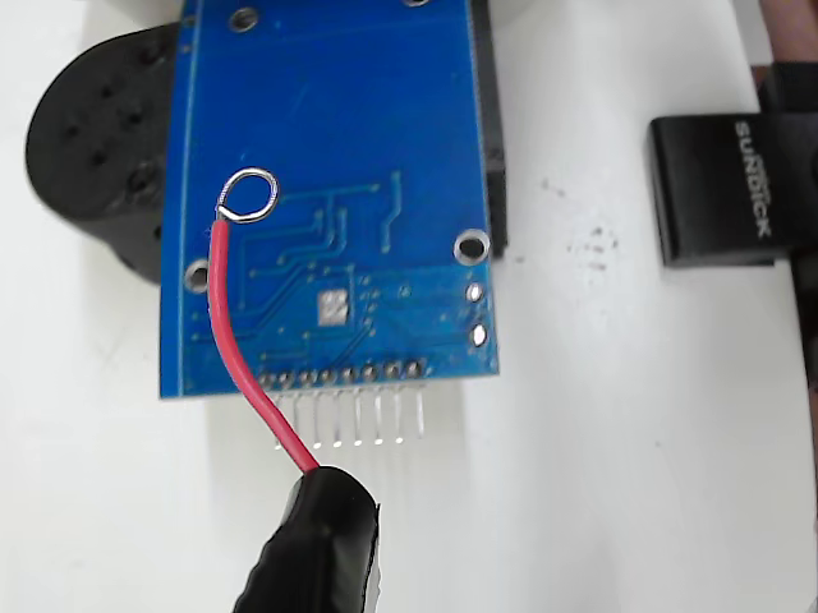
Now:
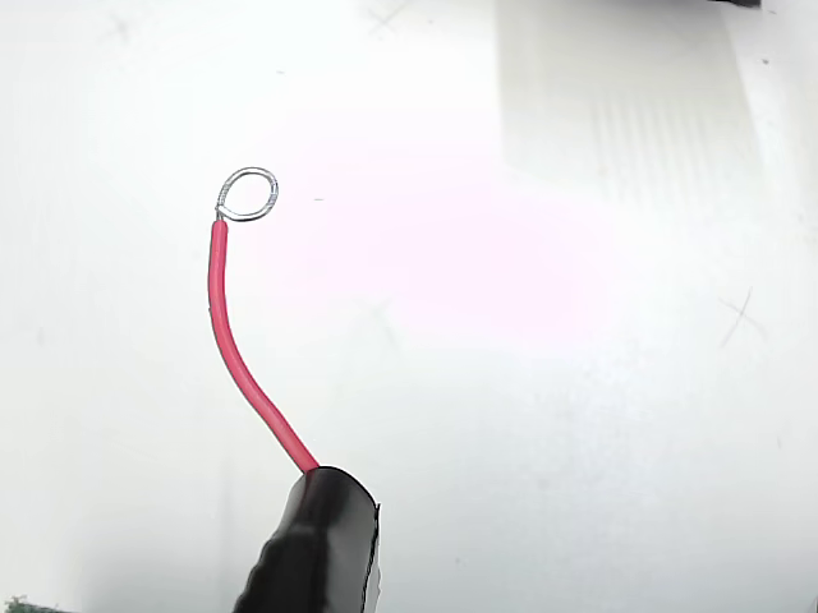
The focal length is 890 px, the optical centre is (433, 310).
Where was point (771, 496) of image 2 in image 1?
out of view
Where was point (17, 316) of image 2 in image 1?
out of view
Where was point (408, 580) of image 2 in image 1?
out of view
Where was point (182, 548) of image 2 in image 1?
out of view
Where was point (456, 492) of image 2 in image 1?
out of view
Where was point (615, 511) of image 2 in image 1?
out of view
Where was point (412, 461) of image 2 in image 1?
out of view
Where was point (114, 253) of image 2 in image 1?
out of view
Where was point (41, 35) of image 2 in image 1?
out of view
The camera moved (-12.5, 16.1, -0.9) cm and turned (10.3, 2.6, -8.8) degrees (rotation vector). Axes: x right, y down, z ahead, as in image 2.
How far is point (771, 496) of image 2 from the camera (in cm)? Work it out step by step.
In image 1: out of view, so can't triangulate
Estimated depth ≈ 34.0 cm
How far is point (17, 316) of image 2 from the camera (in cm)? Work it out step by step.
In image 1: out of view, so can't triangulate
Estimated depth ≈ 37.5 cm
